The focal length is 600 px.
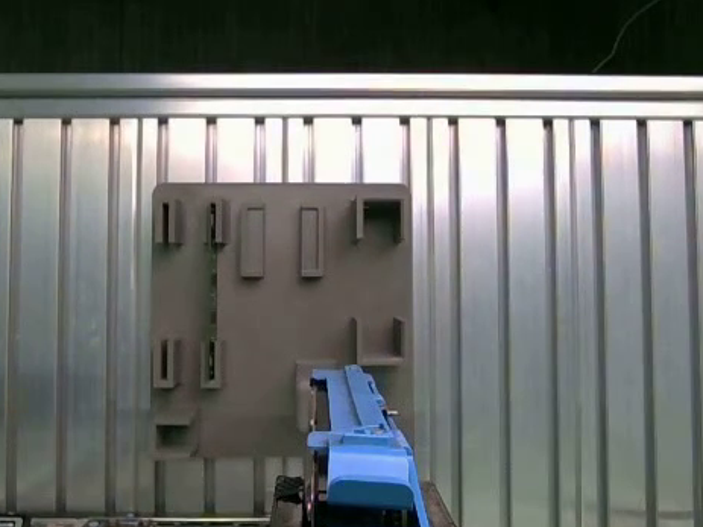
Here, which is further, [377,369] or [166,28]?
[166,28]

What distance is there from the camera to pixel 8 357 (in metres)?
0.47

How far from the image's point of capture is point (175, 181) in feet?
1.57

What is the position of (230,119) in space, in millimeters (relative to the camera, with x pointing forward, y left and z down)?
(484, 99, -118)

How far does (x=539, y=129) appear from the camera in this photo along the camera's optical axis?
50.4 cm

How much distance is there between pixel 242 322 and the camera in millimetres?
471

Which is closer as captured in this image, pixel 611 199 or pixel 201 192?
pixel 201 192

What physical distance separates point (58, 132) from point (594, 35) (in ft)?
4.00

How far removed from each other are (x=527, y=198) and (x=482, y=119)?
0.247 ft

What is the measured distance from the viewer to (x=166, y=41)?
1262 millimetres

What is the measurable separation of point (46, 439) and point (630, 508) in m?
0.48

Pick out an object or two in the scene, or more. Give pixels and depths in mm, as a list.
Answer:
- flat grey plastic fixture plate (275, 319): 473 mm
- disk (359, 463): 123 mm

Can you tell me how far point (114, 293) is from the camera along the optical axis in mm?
475

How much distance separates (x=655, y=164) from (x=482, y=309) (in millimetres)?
190

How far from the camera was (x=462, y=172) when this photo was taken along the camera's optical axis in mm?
498

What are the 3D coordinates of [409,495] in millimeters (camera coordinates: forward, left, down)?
(117, -11, 45)

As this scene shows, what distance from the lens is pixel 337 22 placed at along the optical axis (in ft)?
4.22
